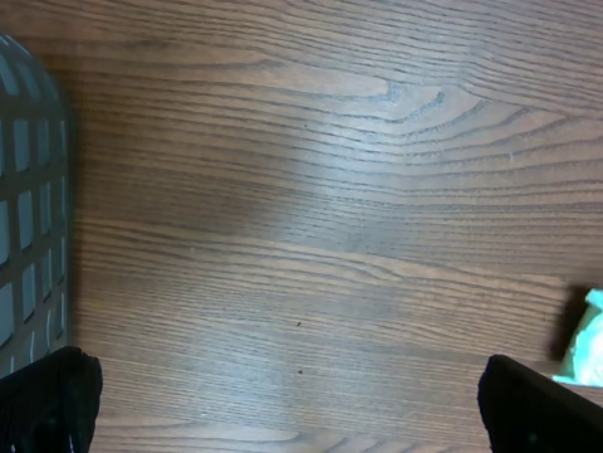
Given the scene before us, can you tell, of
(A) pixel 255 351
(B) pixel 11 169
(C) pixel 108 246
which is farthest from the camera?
(A) pixel 255 351

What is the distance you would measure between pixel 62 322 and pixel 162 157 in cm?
13.1

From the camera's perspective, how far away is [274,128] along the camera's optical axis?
0.904 ft

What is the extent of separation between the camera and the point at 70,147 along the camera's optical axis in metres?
0.260

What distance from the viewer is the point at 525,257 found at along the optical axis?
1.035 feet

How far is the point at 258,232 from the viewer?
293 millimetres

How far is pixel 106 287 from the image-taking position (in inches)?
11.61

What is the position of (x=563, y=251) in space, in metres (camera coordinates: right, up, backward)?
(0.199, -0.019, -0.317)

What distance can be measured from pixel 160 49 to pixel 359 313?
23.3cm

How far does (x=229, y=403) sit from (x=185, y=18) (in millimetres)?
285

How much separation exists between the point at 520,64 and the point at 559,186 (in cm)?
9.3

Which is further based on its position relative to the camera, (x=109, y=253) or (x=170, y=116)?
(x=109, y=253)

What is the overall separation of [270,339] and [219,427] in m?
0.092

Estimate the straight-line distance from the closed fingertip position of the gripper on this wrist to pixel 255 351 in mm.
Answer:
234

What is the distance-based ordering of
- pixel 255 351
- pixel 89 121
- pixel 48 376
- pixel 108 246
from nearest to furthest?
pixel 48 376, pixel 89 121, pixel 108 246, pixel 255 351

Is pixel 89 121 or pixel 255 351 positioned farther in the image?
pixel 255 351

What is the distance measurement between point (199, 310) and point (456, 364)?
21.1 cm

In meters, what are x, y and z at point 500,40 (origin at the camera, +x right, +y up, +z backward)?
(0.131, 0.122, -0.273)

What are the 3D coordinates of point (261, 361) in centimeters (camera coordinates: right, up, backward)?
(-3.2, -10.7, -32.0)

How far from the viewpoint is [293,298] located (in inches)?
12.16

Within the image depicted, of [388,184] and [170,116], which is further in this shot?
[388,184]

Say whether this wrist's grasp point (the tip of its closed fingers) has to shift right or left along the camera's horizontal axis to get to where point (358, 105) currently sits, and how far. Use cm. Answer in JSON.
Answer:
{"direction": "right", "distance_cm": 4.3}

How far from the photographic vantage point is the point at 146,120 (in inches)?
10.52

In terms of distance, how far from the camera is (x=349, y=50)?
26.7 cm

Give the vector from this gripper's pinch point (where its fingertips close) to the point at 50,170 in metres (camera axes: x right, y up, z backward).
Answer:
(-0.139, 0.066, -0.132)

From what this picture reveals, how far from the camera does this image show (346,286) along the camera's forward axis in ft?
1.016

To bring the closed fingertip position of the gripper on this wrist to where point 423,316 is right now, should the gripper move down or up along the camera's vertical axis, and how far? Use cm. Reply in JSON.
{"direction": "down", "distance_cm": 3.6}
